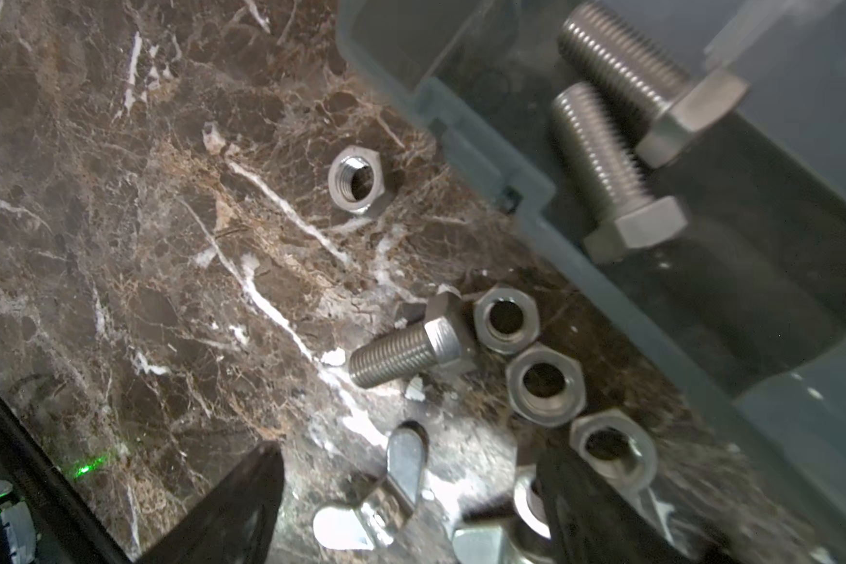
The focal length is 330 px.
(1) From the lone nut near (357, 180), is the gripper toward the left or right edge of the image?
Solution: right
(2) To get to the lone nut near (357, 180), what vertical direction in the photo does the wing-shaped nut near (379, 490) need to move in?
Solution: up
(3) Horizontally, does moving the gripper right lead away from the wing-shaped nut near (379, 490)? Write 1 for yes and 0 for no.
Solution: 1
(4) Would moving the gripper ahead by 4 centimetres carry its fingertips past the lone nut near (357, 180)? Write 1 for yes and 0 for no.
Solution: 0
